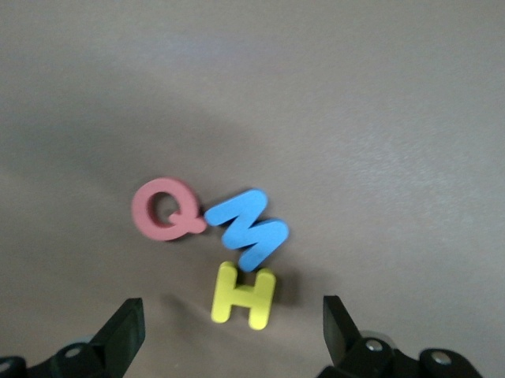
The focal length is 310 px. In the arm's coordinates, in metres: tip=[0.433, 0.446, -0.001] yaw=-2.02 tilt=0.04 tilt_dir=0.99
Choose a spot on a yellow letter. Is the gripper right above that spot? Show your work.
Yellow letter: at (256, 297)
Going straight down, the gripper lands at: (234, 301)
Gap right in the picture ≈ 0.012 m
Gap up in the picture ≈ 0.005 m
Picture right, in the arm's axes = (cos(yaw), sin(yaw)) = (cos(-2.02), sin(-2.02)) = (-0.434, -0.901)
Picture up, in the arm's axes = (-sin(yaw), cos(yaw)) = (0.901, -0.434)
Move = gap right × picture right + gap up × picture up = 0.012 × (-0.434, -0.901) + 0.005 × (0.901, -0.434) = (-0.001, -0.013) m
Target = tip + move = (0.433, 0.446) + (-0.001, -0.013) = (0.432, 0.433) m
Distance to move = √((-0.001)² + (-0.013)²) = 0.013 m
Lined up (within 0.02 m)? 0.013 < 0.02, so yes
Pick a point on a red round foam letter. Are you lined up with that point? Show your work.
Red round foam letter: at (186, 220)
Going straight down, the gripper lands at: (234, 301)
Gap right in the picture ≈ -0.022 m
Gap up in the picture ≈ 0.046 m
Picture right, in the arm's axes = (cos(yaw), sin(yaw)) = (cos(-2.02), sin(-2.02)) = (-0.434, -0.901)
Picture up, in the arm's axes = (-sin(yaw), cos(yaw)) = (0.901, -0.434)
Move = gap right × picture right + gap up × picture up = -0.022 × (-0.434, -0.901) + 0.046 × (0.901, -0.434) = (0.051, 0.000) m
Target = tip + move = (0.433, 0.446) + (0.051, 0.000) = (0.484, 0.446) m
Distance to move = √(0.051² + 0.000²) = 0.051 m
Lined up (within 0.02 m)? 0.051 ≥ 0.02, so no
